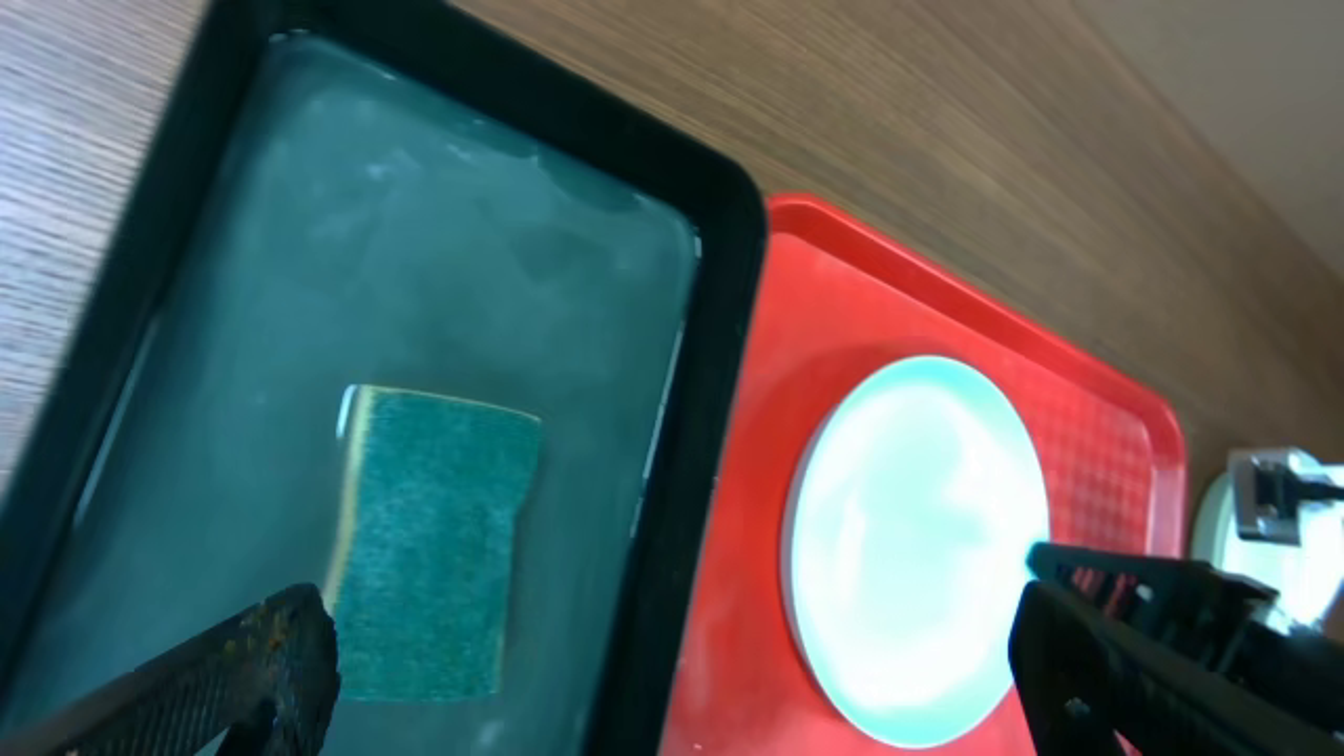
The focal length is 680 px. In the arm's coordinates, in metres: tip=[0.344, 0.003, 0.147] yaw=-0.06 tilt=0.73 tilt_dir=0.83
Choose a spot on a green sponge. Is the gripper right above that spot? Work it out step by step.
Green sponge: at (431, 540)
Where the gripper would land: (459, 521)
Gap right in the picture ≈ -0.008 m
Gap up in the picture ≈ -0.005 m
Picture right, in the arm's axes = (cos(yaw), sin(yaw)) = (cos(-0.06), sin(-0.06)) = (0.998, -0.060)
Picture up, in the arm's axes = (-sin(yaw), cos(yaw)) = (0.060, 0.998)
Move = gap right × picture right + gap up × picture up = -0.008 × (0.998, -0.060) + (-0.005) × (0.060, 0.998) = (-0.008, -0.005) m
New position = tip + move = (0.344, 0.003) + (-0.008, -0.005) = (0.336, -0.002) m
Length of the move = √((-0.008)² + (-0.005)²) = 0.009 m
Lined up (within 0.02 m)? 0.009 < 0.02, so yes
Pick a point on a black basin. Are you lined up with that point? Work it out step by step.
Black basin: at (526, 250)
Where the gripper would land: (459, 521)
Gap right in the picture ≈ 0.026 m
Gap up in the picture ≈ 0.095 m
Picture right, in the arm's axes = (cos(yaw), sin(yaw)) = (cos(-0.06), sin(-0.06)) = (0.998, -0.060)
Picture up, in the arm's axes = (-sin(yaw), cos(yaw)) = (0.060, 0.998)
Move = gap right × picture right + gap up × picture up = 0.026 × (0.998, -0.060) + 0.095 × (0.060, 0.998) = (0.032, 0.093) m
New position = tip + move = (0.344, 0.003) + (0.032, 0.093) = (0.376, 0.096) m
Length of the move = √(0.032² + 0.093²) = 0.098 m
Lined up (within 0.02 m)? 0.098 ≥ 0.02, so no
